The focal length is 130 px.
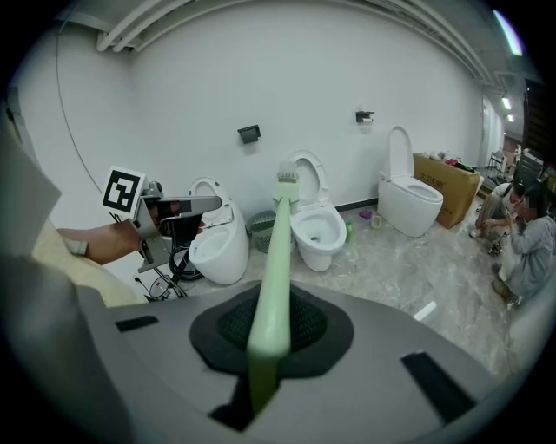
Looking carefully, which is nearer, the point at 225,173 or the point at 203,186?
the point at 203,186

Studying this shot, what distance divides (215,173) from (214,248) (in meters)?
0.741

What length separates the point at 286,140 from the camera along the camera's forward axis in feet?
3.670

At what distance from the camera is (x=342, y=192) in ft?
4.735

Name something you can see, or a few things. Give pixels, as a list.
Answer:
- brush (276, 252)

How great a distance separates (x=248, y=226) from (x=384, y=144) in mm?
1767

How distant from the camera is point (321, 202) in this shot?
1006 mm

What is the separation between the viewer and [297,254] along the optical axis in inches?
46.45

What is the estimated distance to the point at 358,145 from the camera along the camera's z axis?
1.152 metres

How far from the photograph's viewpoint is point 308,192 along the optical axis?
1.030 m

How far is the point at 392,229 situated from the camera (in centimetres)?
112.4

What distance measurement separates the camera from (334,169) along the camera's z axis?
1.293 meters

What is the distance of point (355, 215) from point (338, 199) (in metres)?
0.290

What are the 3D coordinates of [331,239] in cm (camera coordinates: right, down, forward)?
(40.1, 15.7, 92.7)

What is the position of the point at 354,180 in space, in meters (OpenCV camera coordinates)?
(0.887, -0.440, 1.365)

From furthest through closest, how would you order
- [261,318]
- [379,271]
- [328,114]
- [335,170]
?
1. [335,170]
2. [328,114]
3. [379,271]
4. [261,318]

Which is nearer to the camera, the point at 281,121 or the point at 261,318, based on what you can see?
the point at 261,318

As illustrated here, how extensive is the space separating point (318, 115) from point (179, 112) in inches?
52.00
